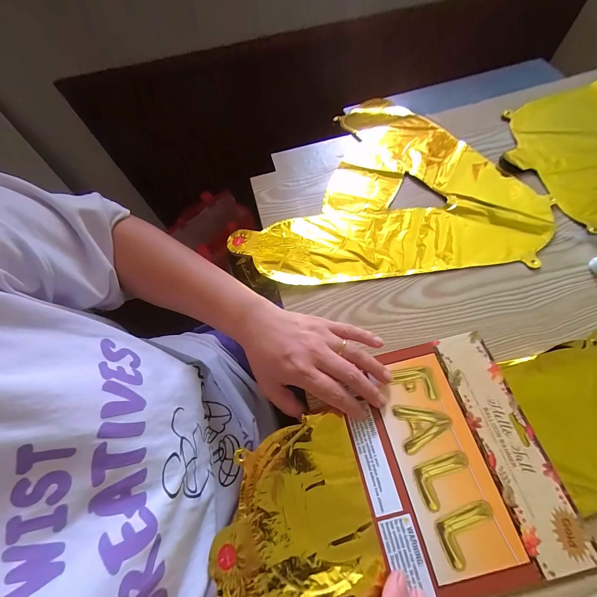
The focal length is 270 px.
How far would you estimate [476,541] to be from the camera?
216 millimetres

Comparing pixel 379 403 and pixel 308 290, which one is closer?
pixel 379 403

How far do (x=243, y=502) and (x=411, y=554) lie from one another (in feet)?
0.47

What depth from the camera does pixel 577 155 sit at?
389 millimetres

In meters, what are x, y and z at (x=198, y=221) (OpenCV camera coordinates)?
(-0.384, -0.296, 1.033)

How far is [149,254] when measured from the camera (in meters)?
0.28

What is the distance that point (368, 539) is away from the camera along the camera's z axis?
0.22m

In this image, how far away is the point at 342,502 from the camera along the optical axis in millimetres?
231

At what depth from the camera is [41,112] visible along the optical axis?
29.17 inches

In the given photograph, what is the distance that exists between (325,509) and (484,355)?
0.21 m

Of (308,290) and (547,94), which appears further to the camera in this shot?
(547,94)

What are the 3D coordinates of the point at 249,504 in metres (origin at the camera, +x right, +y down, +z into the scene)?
(-0.043, 0.180, 0.236)

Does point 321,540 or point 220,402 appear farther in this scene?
point 220,402

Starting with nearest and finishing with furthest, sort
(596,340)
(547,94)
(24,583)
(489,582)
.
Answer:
(24,583)
(489,582)
(596,340)
(547,94)

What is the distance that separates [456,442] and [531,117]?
52.0 centimetres

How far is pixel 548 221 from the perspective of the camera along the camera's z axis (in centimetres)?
34.9

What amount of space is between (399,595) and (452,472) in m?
0.10

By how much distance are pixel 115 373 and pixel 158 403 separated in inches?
1.57

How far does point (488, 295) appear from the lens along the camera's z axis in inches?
12.27

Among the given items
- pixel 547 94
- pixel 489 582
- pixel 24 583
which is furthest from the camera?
pixel 547 94

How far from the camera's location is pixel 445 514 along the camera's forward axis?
22.4cm

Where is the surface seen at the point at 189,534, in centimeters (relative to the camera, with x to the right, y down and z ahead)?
(-8.4, 18.2, 20.9)

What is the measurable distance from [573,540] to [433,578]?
11.5 cm
